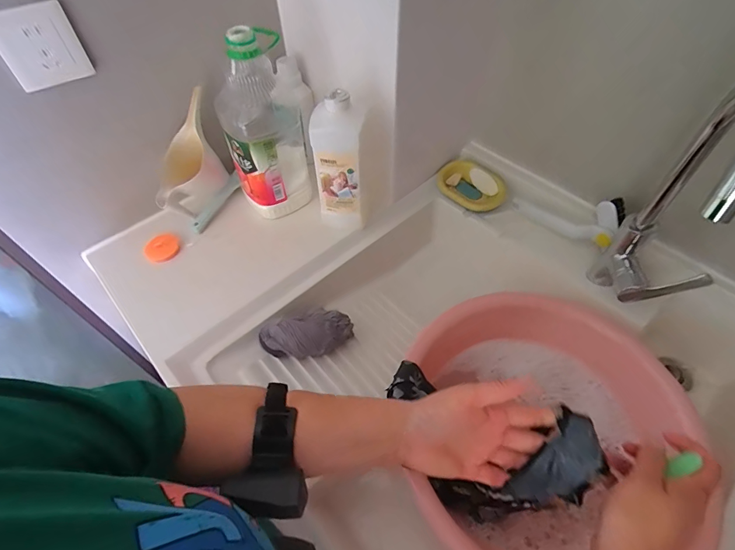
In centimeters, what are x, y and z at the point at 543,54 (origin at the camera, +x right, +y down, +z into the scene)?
(28.0, -35.2, 62.2)

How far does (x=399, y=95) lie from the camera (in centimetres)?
61.2

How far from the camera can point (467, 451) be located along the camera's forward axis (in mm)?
389

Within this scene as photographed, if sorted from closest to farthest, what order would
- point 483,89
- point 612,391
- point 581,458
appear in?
point 581,458 → point 612,391 → point 483,89

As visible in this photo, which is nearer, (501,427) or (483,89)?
(501,427)

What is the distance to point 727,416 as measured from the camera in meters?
0.576

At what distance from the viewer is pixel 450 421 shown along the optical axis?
36.6 centimetres

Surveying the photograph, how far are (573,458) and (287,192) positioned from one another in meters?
0.568

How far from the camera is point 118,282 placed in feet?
2.297

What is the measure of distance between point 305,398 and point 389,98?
1.390ft

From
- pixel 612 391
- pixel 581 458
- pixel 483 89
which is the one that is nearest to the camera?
pixel 581 458

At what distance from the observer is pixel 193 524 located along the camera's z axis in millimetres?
230

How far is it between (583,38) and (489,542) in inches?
28.47

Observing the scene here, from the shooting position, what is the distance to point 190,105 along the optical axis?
63.1 centimetres

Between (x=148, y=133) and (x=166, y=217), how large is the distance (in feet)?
0.478

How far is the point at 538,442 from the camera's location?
37.9 cm

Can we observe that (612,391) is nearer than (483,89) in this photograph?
Yes

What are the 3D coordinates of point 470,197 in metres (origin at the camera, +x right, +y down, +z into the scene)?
(0.202, -0.152, 0.763)

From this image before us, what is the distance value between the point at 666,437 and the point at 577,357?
23.0 centimetres

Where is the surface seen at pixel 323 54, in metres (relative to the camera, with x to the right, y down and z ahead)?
(-0.079, -0.394, 0.696)

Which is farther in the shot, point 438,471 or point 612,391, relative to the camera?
point 612,391

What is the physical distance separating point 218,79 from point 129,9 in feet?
0.463

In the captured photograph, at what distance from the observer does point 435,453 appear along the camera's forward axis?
375 millimetres
